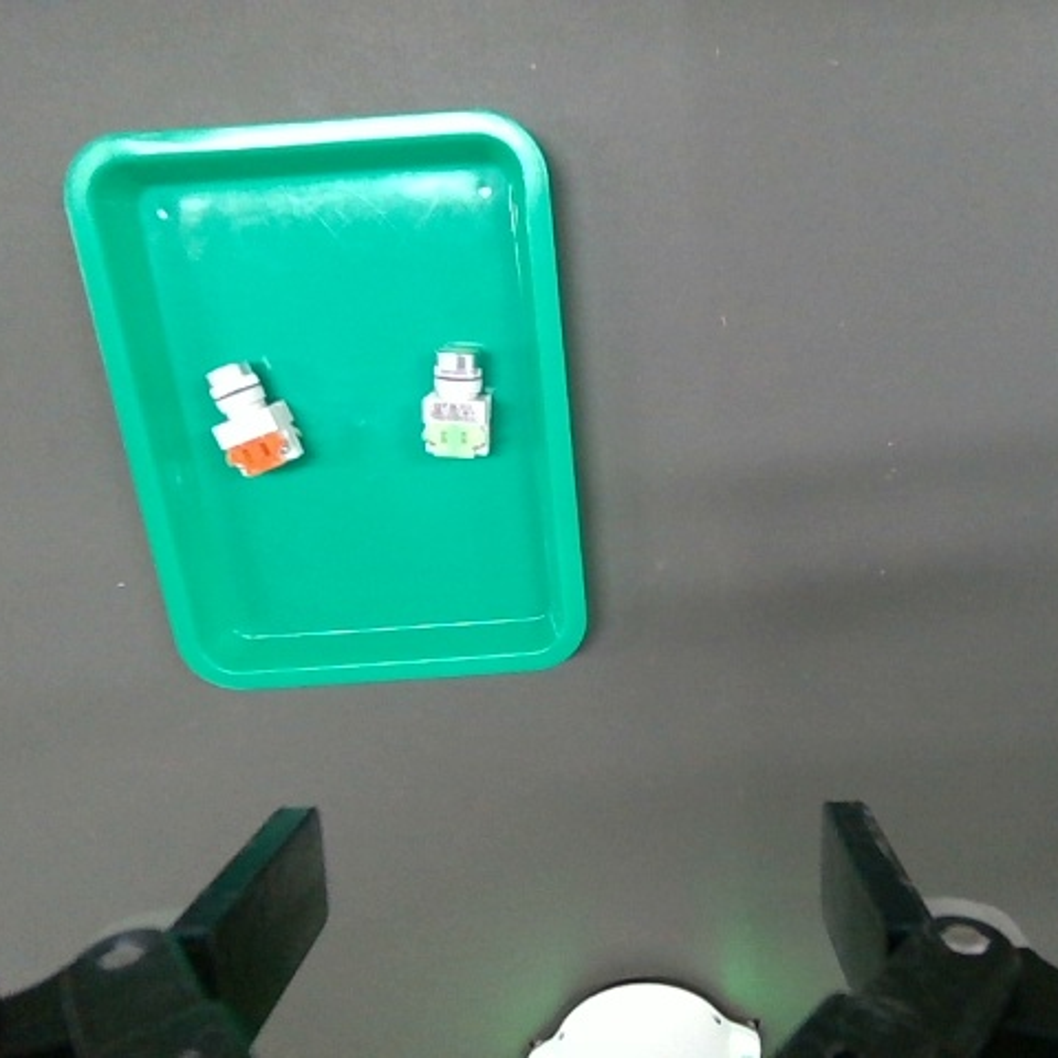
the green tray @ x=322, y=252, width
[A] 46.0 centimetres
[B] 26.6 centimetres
B
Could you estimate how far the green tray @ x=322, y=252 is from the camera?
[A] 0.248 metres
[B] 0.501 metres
B
